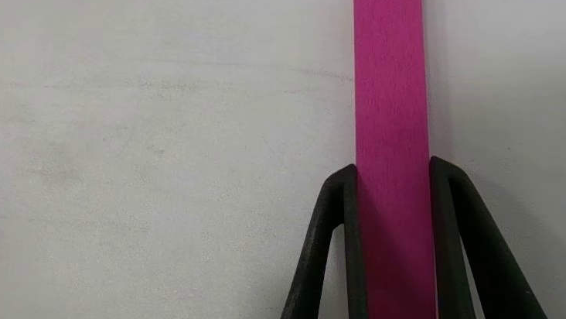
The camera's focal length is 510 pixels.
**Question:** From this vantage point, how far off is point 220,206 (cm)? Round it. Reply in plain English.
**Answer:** Looking through the camera, point 220,206 is about 14 cm away.

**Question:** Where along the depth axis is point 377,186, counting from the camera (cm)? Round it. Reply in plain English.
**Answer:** Point 377,186 lies at roughly 12 cm from the camera.

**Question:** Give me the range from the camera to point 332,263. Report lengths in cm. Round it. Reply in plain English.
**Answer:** From where the picture was taken, point 332,263 is about 13 cm away.

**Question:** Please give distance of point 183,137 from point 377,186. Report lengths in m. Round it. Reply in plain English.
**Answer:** The distance separating point 183,137 and point 377,186 is roughly 0.06 m.

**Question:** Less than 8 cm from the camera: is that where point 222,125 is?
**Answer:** No

